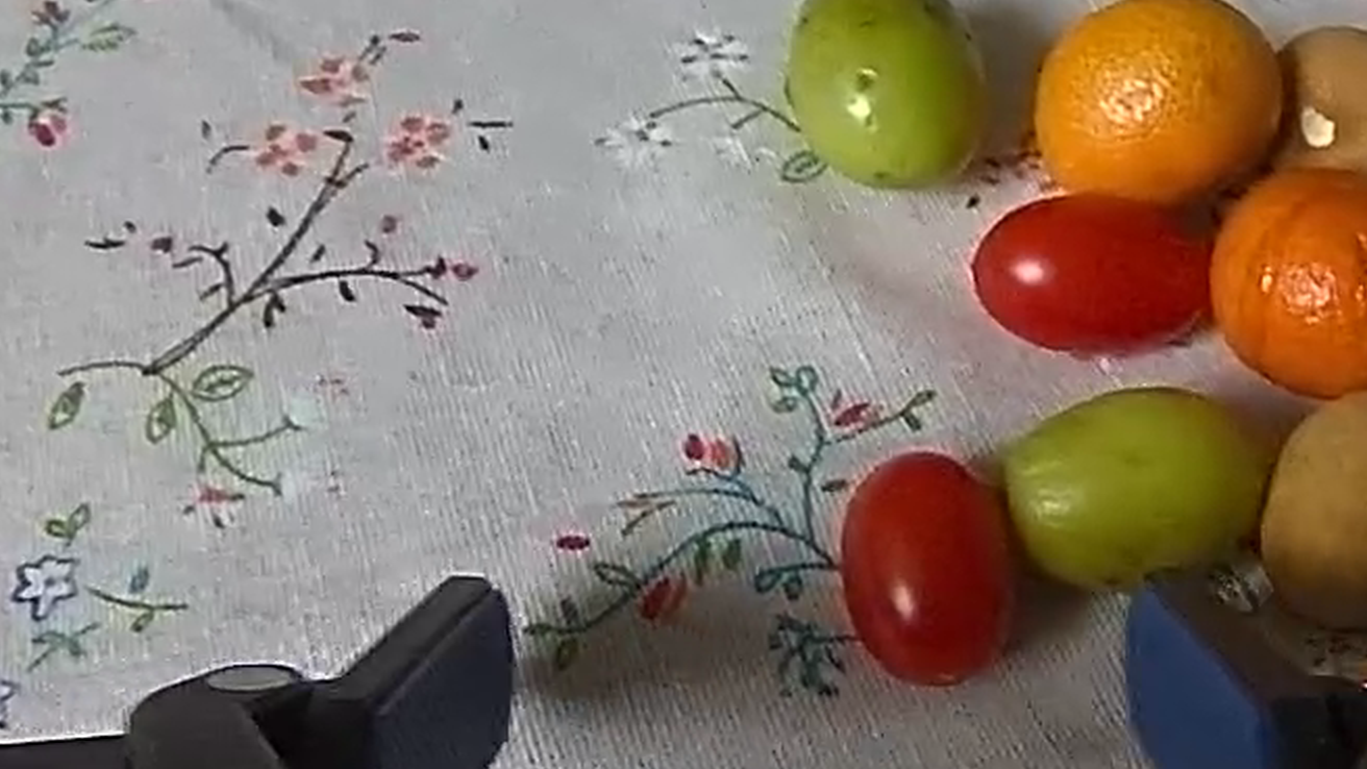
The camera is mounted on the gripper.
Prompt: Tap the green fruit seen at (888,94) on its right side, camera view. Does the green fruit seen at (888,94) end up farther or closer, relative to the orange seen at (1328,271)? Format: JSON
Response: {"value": "farther"}

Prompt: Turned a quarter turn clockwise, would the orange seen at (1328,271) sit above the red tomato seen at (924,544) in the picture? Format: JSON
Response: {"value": "no"}

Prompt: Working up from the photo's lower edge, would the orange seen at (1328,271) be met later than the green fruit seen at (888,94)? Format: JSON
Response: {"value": "no"}

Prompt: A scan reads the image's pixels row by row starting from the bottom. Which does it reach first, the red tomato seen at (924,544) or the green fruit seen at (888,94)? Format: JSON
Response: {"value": "the red tomato"}

